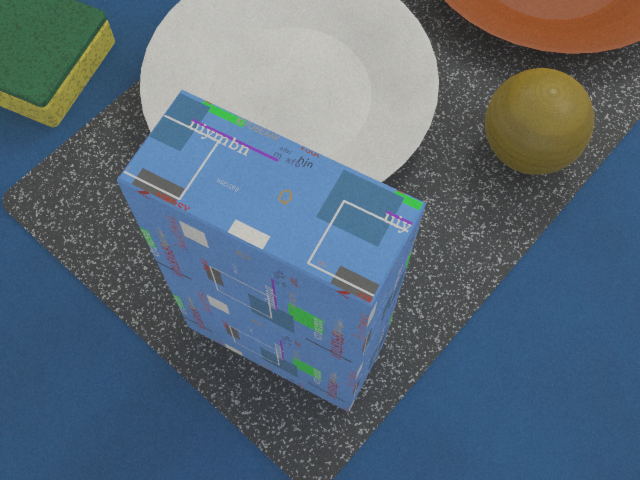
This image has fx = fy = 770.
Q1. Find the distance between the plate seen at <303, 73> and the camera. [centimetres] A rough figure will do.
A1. roughly 46 centimeters

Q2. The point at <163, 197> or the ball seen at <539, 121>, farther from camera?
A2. the ball seen at <539, 121>

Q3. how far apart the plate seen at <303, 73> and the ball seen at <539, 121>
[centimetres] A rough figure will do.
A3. roughly 14 centimeters

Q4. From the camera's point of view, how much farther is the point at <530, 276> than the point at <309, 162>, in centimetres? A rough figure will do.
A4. roughly 16 centimeters

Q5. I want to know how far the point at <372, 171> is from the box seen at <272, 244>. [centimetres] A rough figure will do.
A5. roughly 18 centimeters

